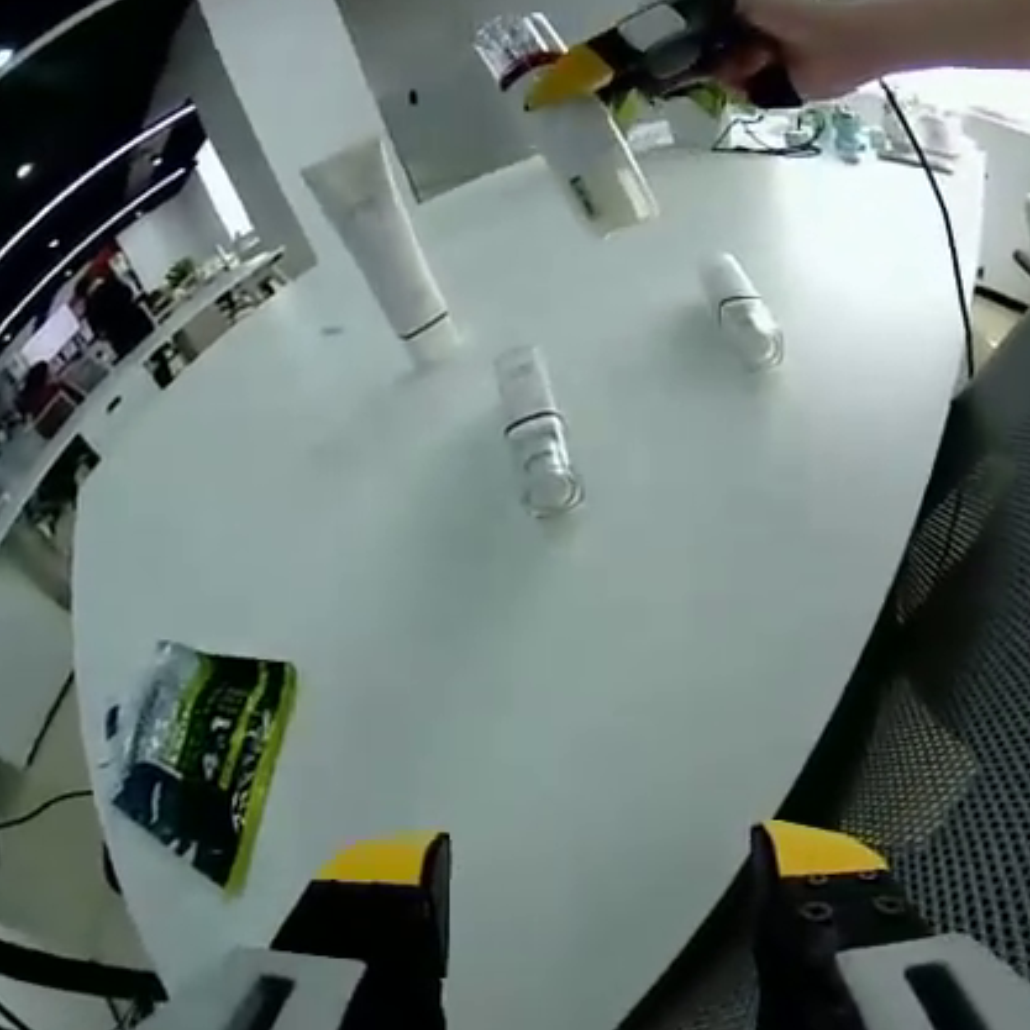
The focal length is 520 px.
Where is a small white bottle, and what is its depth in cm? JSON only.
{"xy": [532, 421], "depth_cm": 23.7}
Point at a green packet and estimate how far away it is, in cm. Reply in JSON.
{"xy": [208, 712], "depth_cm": 21.3}
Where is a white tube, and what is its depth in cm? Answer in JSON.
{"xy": [351, 181], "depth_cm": 23.6}
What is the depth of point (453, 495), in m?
0.262
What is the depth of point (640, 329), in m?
0.320
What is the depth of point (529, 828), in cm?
16.0
